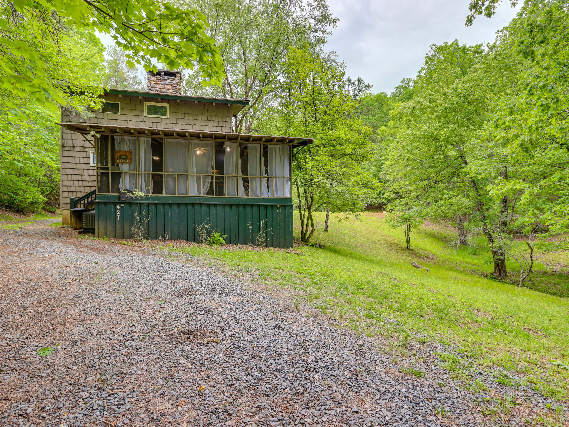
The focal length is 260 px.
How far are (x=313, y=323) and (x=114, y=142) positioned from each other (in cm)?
955

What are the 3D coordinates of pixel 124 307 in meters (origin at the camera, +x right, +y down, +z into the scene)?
(-2.22, 1.31, 3.61)

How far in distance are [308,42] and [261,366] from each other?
1738 cm

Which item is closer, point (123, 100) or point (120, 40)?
point (120, 40)

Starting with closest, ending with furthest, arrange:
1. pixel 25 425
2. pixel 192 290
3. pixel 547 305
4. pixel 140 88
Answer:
pixel 25 425, pixel 192 290, pixel 547 305, pixel 140 88

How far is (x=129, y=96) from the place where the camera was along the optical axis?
12170 millimetres

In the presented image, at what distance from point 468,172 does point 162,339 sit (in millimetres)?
12686

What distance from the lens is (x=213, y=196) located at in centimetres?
993

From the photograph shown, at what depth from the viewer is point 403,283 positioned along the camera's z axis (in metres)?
6.80

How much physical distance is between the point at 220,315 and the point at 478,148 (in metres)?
12.7

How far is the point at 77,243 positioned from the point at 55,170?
1420cm

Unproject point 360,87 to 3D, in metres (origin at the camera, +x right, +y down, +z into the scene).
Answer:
(7.37, -12.12, 24.70)

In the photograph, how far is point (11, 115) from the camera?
617 cm

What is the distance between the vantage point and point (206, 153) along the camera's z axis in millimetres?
10055

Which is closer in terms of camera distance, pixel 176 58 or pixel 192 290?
pixel 176 58

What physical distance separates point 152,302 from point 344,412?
308 cm

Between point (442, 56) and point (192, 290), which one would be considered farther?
point (442, 56)

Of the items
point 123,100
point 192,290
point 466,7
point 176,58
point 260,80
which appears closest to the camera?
point 176,58

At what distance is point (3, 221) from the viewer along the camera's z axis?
13.0 meters

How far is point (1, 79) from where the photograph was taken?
2.47 m

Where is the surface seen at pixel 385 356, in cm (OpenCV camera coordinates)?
(112, 158, 284)

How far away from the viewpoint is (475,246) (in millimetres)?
12849

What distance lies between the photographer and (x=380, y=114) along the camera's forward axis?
117ft
